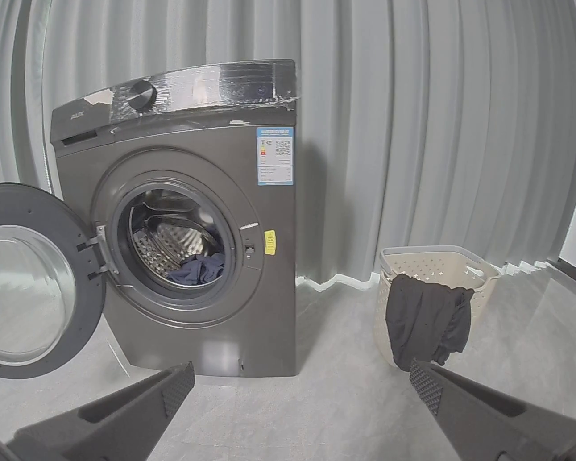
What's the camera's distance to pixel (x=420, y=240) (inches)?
Around 45.0 in
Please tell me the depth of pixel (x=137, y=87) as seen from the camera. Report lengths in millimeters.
Around 368 mm
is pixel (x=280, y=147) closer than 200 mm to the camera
No
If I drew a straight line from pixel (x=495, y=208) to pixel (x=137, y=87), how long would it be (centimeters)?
Around 165.1 cm
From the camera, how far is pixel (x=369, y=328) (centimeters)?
Around 87.0 cm
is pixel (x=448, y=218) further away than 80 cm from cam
Yes
